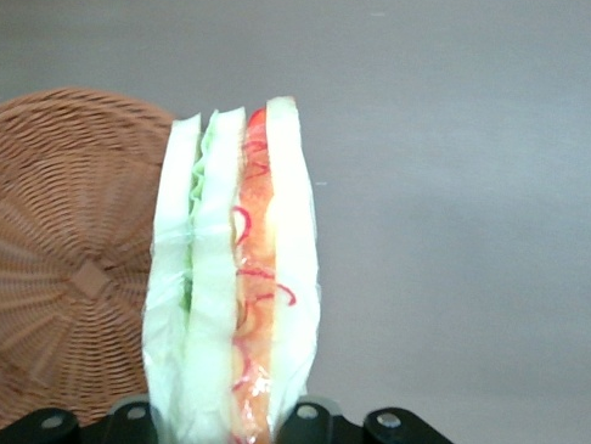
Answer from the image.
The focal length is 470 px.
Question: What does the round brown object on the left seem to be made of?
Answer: Woven wicker or rattan

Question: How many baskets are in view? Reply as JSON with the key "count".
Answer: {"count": 1}

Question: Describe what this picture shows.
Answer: A wrapped sandwich with green and orange-red fillings is at the gripper, in front of a brown woven basket on a plain grey surface.

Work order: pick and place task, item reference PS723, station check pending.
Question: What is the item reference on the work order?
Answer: The item reference is PS723.

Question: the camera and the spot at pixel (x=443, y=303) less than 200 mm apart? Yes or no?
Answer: no

